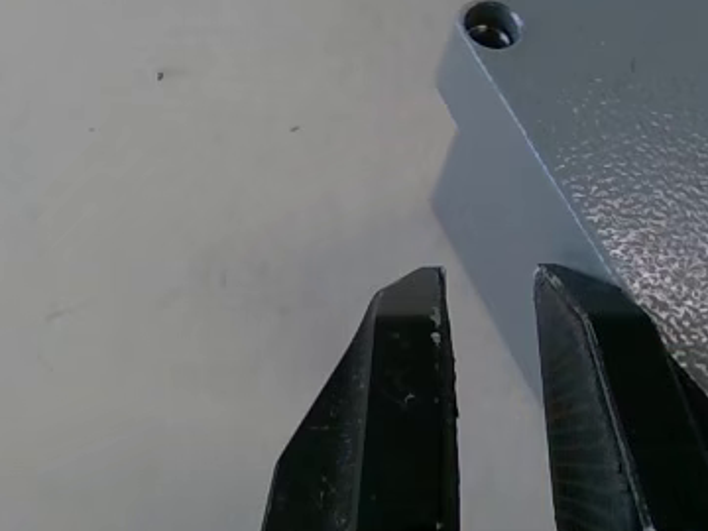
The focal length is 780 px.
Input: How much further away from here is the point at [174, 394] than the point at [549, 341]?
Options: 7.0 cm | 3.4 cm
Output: 3.4 cm
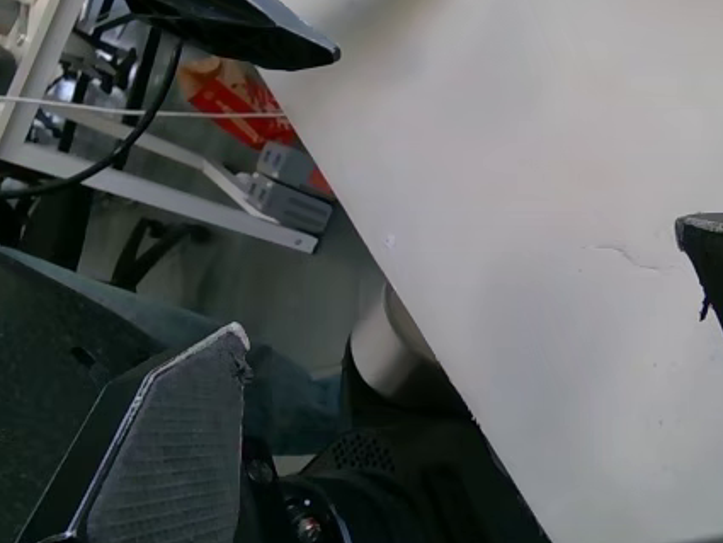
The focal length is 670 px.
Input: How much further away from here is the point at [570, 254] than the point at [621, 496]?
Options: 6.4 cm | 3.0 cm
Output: 3.0 cm
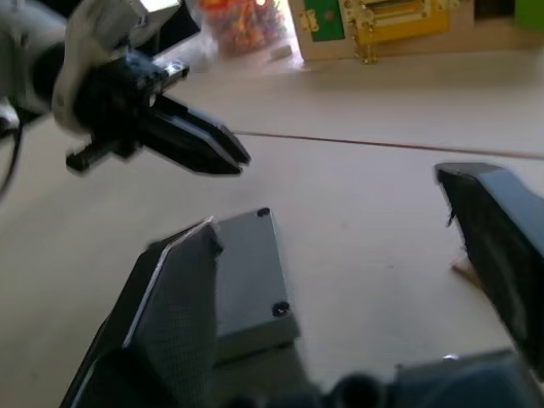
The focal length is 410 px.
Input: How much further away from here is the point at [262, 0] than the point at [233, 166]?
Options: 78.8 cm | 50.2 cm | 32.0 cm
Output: 32.0 cm
